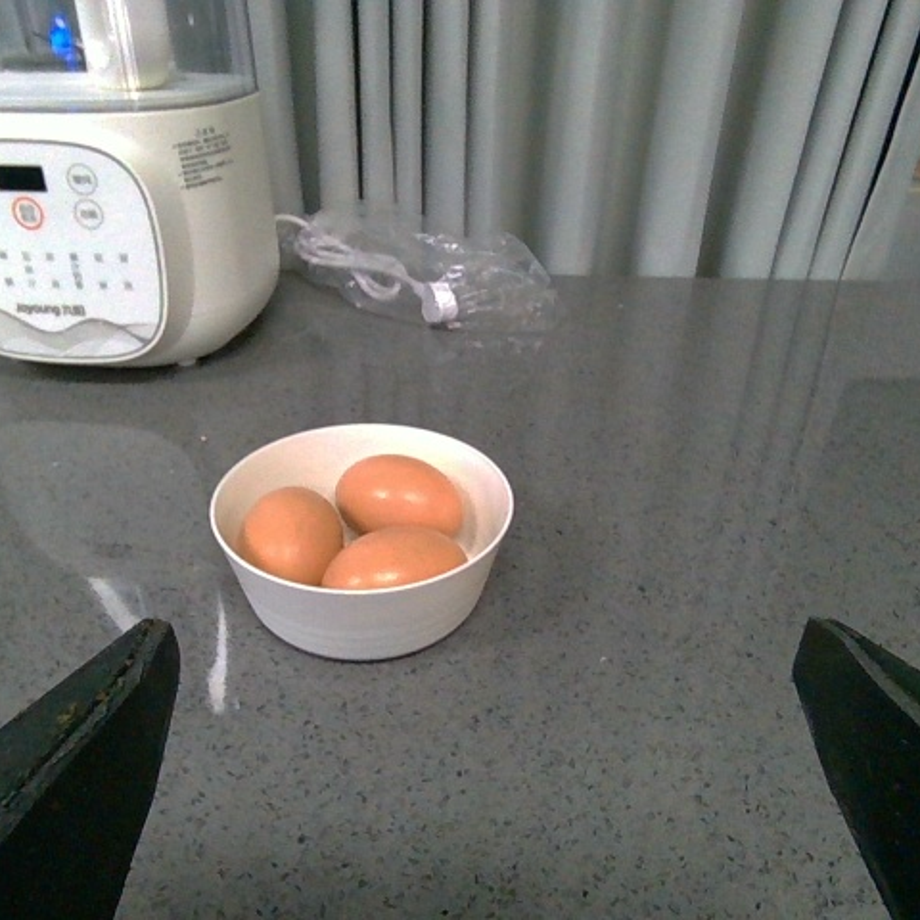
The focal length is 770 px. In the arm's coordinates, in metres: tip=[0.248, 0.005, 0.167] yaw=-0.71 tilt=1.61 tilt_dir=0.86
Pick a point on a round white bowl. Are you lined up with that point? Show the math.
Round white bowl: at (365, 610)
Going straight down, the gripper lands: below the image
Offset right in the image ≈ -0.025 m
Offset up in the image ≈ 0.130 m
Image right, in the arm's axes = (cos(yaw), sin(yaw)) = (cos(-0.71), sin(-0.71)) = (0.758, -0.652)
Image up, in the arm's axes = (-sin(yaw), cos(yaw)) = (0.652, 0.758)
Move = offset right × image right + offset up × image up = -0.025 × (0.758, -0.652) + 0.130 × (0.652, 0.758) = (0.066, 0.115) m
Goal = tip + move = (0.248, 0.005) + (0.066, 0.115) = (0.314, 0.120) m
Distance to move = √(0.066² + 0.115²) = 0.133 m
Lined up (within 0.02 m)? 0.133 ≥ 0.02, so no
